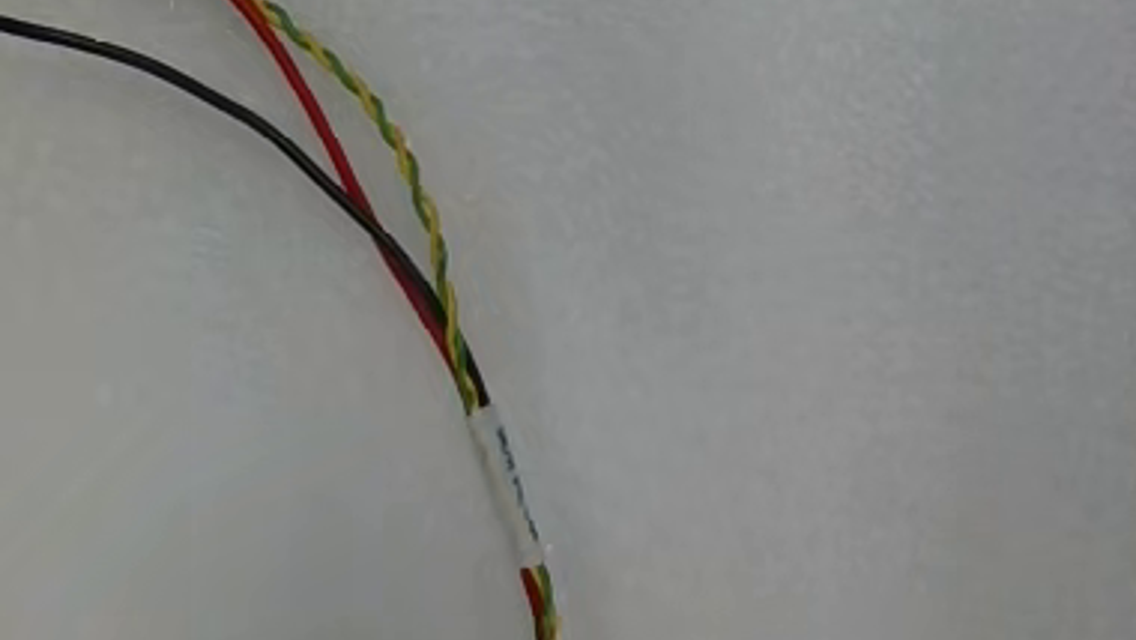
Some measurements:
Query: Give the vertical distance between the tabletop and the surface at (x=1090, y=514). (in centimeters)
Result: 0.0 cm
